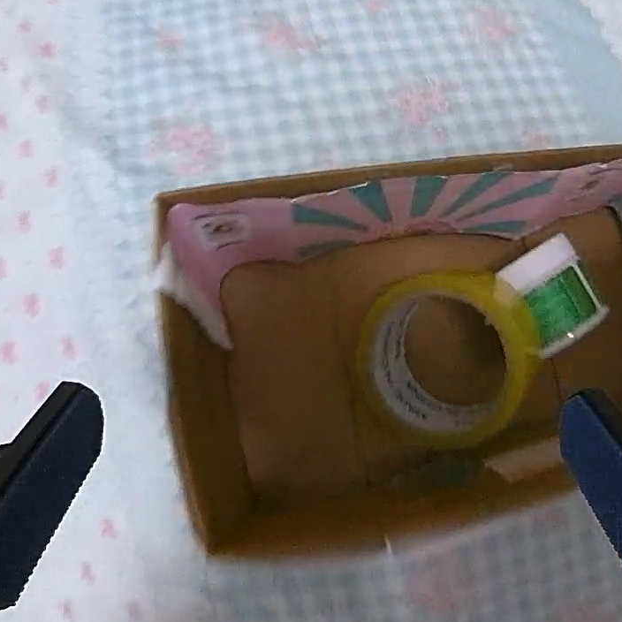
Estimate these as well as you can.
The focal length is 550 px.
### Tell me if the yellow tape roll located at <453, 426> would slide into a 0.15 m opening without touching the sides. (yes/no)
yes

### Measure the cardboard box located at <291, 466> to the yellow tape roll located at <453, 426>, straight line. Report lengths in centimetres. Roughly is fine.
10 cm

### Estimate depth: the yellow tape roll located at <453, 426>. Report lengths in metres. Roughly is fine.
0.29 m

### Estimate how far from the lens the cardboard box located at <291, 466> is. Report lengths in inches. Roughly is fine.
12 in

